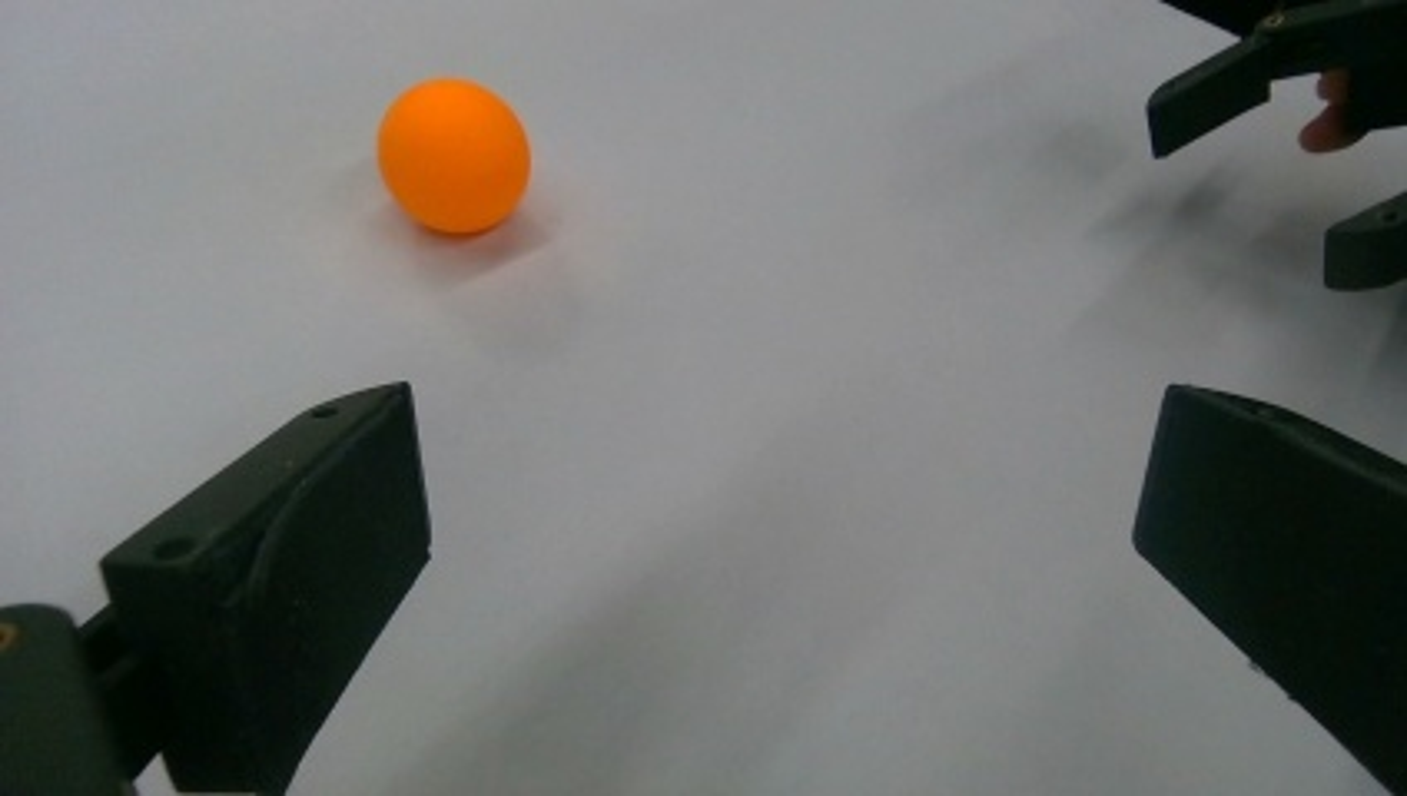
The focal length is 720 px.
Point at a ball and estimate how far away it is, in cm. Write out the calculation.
Pixel: (452, 157)
Opposite edges: (452, 77), (452, 237)
Size in the image = 237 - 77 = 160 px
Actual size ≈ 4.1 cm
Distance = focal length × actual size / size in the image = 720 × 4.1 / 160 = 18.4 cm
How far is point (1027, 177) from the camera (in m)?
0.281
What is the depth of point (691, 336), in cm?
20.1
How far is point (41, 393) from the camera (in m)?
0.160
